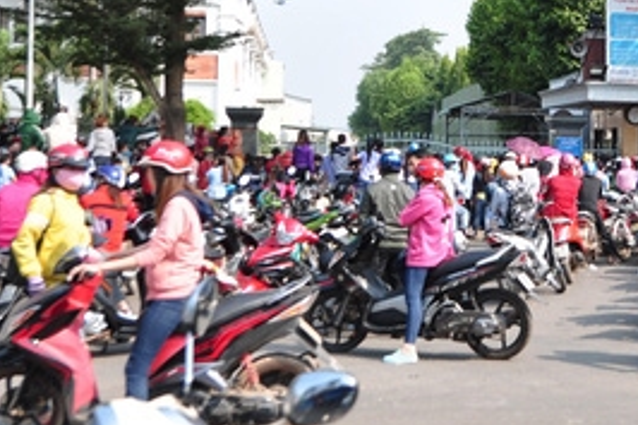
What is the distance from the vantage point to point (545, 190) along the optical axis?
14.4m

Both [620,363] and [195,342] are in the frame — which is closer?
[195,342]

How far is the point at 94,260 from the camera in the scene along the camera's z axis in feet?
20.7

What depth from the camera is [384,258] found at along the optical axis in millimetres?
9989

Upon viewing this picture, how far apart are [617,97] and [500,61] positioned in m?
18.7

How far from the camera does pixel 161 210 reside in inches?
242

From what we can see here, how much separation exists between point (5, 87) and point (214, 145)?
18299mm

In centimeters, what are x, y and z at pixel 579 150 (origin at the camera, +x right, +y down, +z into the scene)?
(591, -141, 2608)

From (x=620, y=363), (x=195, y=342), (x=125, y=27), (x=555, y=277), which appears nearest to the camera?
(x=195, y=342)

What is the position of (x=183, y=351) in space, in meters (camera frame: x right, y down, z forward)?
(-0.70, 0.73, 6.35)

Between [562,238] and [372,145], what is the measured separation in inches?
366

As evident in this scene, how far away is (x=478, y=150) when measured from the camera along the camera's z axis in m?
30.7

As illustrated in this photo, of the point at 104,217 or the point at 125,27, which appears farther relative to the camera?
the point at 125,27

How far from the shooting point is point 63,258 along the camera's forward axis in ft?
22.7

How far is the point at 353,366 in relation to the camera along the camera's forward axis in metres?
9.09

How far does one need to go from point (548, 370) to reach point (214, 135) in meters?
17.8

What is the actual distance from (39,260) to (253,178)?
13534mm

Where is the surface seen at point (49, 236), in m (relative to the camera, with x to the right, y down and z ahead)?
(-1.63, 0.14, 7.51)

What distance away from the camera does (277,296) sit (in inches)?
255

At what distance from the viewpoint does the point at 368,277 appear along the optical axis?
975cm

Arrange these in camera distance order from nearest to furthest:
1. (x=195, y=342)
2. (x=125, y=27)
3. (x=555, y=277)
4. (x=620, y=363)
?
1. (x=195, y=342)
2. (x=620, y=363)
3. (x=555, y=277)
4. (x=125, y=27)

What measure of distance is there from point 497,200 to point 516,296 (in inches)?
357
